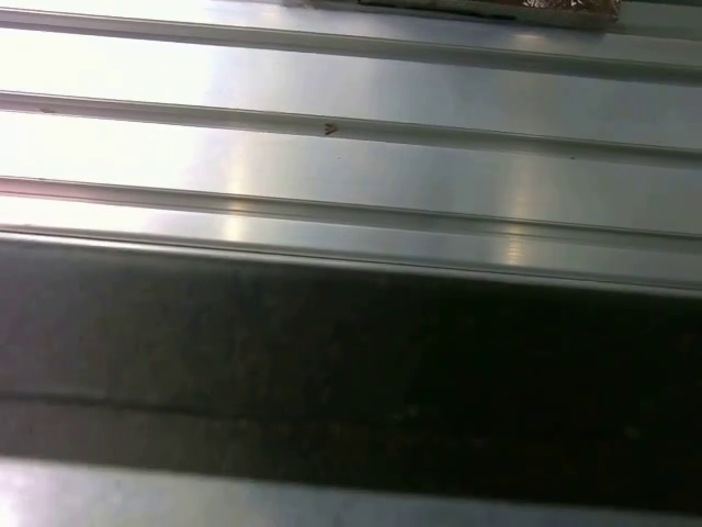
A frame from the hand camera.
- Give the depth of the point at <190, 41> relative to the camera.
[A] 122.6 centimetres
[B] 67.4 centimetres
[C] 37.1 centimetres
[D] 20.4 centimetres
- D
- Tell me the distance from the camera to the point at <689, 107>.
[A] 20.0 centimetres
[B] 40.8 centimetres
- A
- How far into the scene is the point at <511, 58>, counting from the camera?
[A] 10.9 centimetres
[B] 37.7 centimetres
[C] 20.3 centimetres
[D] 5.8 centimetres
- C
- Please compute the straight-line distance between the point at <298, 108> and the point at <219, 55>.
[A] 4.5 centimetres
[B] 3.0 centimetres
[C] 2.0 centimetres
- A
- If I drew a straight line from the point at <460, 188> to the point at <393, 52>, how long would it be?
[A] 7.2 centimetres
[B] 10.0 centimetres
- A
